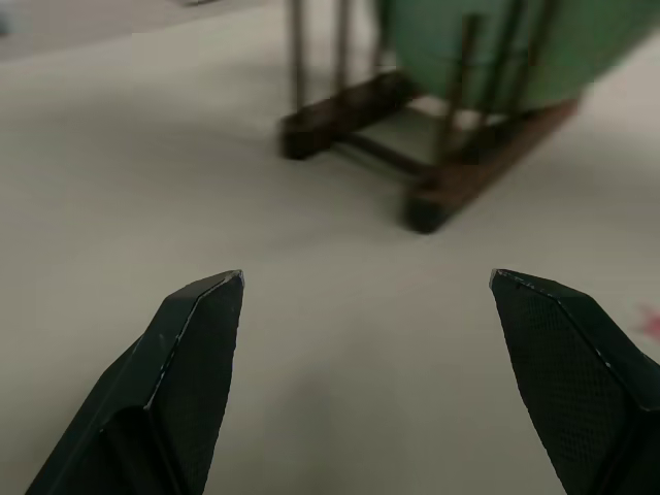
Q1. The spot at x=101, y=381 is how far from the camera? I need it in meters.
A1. 0.062 m.

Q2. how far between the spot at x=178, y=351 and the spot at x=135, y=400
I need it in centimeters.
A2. 1.0 cm.

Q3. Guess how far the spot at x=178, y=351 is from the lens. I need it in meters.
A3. 0.066 m.

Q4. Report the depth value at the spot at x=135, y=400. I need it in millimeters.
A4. 57 mm.

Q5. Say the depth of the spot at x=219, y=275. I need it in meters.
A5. 0.094 m.

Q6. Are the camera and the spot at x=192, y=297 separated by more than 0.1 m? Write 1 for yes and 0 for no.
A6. 0

